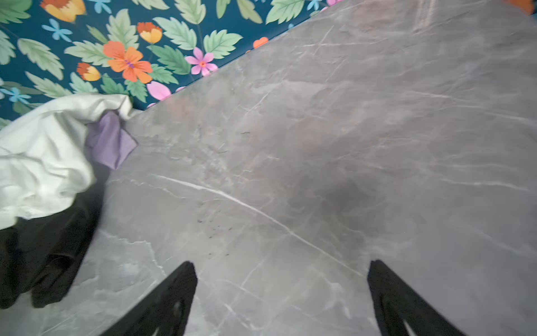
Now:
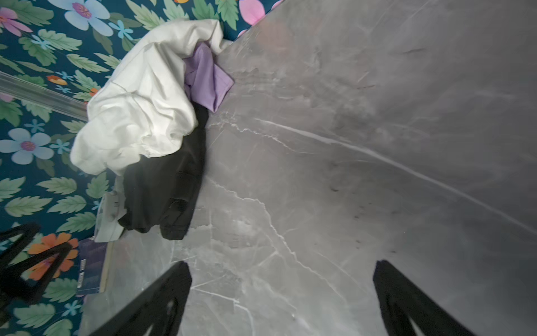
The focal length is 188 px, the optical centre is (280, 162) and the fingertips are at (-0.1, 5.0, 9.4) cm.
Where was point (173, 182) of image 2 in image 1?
[55, 240]
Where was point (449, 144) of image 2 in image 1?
[255, 184]
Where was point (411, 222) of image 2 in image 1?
[237, 233]
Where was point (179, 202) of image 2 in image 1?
[60, 259]
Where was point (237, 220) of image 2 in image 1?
[124, 264]
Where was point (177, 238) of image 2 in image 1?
[53, 301]
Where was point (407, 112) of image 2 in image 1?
[240, 167]
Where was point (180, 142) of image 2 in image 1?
[72, 199]
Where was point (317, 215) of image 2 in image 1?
[188, 242]
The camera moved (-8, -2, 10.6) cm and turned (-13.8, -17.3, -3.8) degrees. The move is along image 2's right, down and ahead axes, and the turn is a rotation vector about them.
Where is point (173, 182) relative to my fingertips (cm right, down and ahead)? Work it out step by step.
Match in image 1: (55, 240)
Lens distortion: small, but non-square pixels can throw off triangulation
Estimated depth ≈ 26.7 cm
Right of the camera ≈ -15.3 cm
Down from the camera ≈ 2.7 cm
Offset = (right, down, depth) - fingertips = (-15.3, 2.7, 26.7) - (-0.1, 5.0, 9.4) = (-15.2, -2.3, 17.3) cm
Between the fingers? no
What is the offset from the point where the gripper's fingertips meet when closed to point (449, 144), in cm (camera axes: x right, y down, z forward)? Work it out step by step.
Match in image 1: (255, 184)
Lens distortion: small
With the camera's turn undone = (255, 184) rotated by (13.8, 17.3, 3.8) degrees = (313, 138)
Disparity in x = 313 - 449 = -136 px
Pixels from centre = 313 - 280 = 33 px
Depth = (focal length * move right - pixels from centre * move ahead) / disparity = (188 * (-8) - 33 * 10.6) / (-136) = (-1504 - 349.8) / (-136) = -1853.8 / (-136) = 13.6 cm
Right of the camera = (x - centre x) * depth / focal length = (449 - 280) * 13.6 / 188 = 12.2 cm
Down from the camera = (y - centre y) * depth / focal length = (144 - 162) * 13.6 / 188 = -1.3 cm
Offset = (right, down, depth) - fingertips = (12.2, -1.3, 13.6) - (-0.1, 5.0, 9.4) = (12.3, -6.3, 4.2) cm
Between the fingers? no
